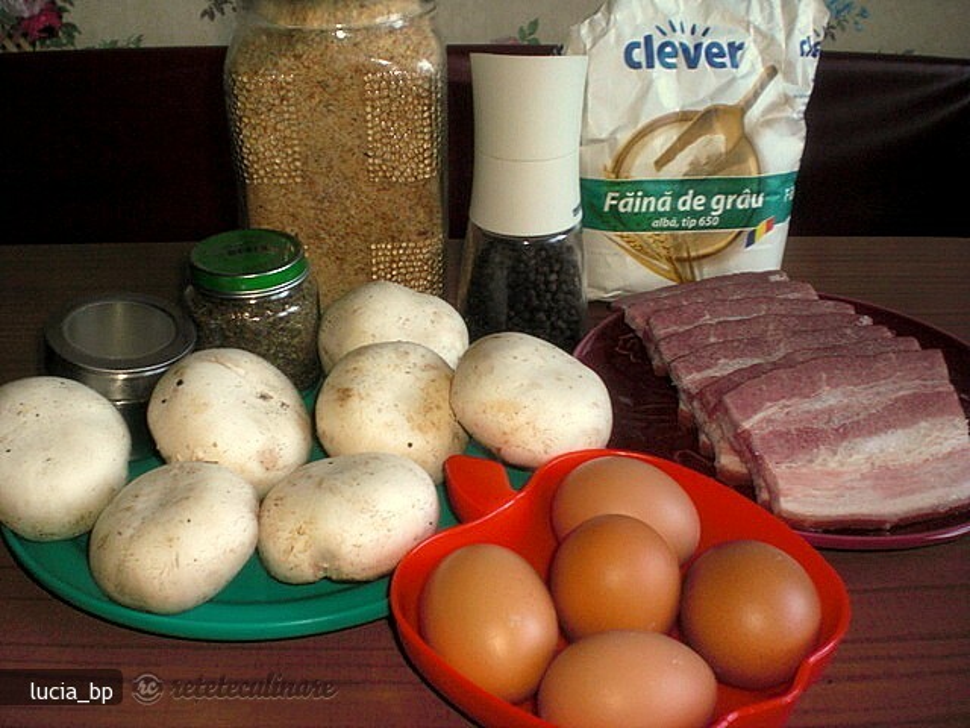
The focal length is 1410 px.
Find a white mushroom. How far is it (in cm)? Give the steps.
Pixel: (346, 517)
Endpoints: (259, 545), (435, 490)
Apparent span = sqrt((435 - 259)^2 + (545 - 490)^2) = 184 px
Real span ≈ 6.9 cm
Depth = focal length * real span / apparent span = 1410 * 6.9 / 184 = 52.9 cm
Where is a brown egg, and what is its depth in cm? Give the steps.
Pixel: (490, 619)
Endpoints: (452, 552), (532, 692)
Apparent span = sqrt((532 - 452)^2 + (692 - 552)^2) = 161 px
Real span ≈ 5.5 cm
Depth = focal length * real span / apparent span = 1410 * 5.5 / 161 = 48.2 cm
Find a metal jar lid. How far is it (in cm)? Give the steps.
Pixel: (118, 343)
Endpoints: (47, 349), (194, 337)
Apparent span = sqrt((194 - 47)^2 + (349 - 337)^2) = 147 px
Real span ≈ 6.3 cm
Depth = focal length * real span / apparent span = 1410 * 6.3 / 147 = 60.4 cm
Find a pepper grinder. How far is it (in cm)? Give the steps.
Pixel: (525, 199)
Endpoints: (525, 332), (528, 56)
Apparent span = sqrt((528 - 525)^2 + (332 - 56)^2) = 276 px
Real span ≈ 12.6 cm
Depth = focal length * real span / apparent span = 1410 * 12.6 / 276 = 64.4 cm
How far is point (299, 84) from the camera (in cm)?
63.8
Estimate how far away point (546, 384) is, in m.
0.575
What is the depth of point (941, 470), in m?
0.590
